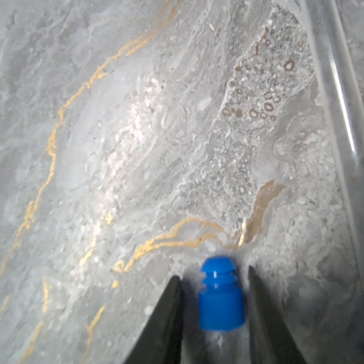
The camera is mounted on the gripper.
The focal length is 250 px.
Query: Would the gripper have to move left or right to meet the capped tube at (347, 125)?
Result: right
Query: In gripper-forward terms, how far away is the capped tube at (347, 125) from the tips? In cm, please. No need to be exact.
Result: 4
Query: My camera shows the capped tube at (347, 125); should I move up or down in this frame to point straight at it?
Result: up
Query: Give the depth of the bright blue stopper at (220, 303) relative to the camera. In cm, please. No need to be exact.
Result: 9
